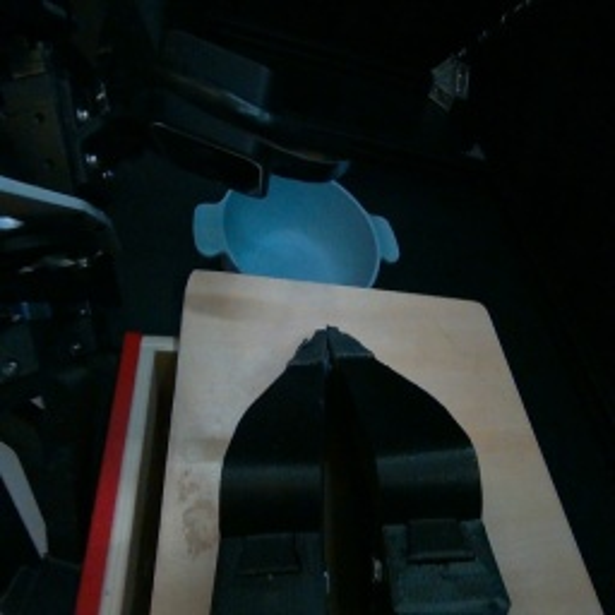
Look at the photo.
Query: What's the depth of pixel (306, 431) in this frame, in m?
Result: about 0.082 m
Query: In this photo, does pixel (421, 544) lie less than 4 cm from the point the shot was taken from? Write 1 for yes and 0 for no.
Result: 0
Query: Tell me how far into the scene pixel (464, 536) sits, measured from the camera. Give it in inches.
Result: about 2.8 in
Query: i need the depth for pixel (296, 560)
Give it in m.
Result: about 0.069 m
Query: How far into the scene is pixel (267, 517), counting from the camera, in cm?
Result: about 7.1 cm
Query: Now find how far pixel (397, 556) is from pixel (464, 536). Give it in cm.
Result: about 1.3 cm
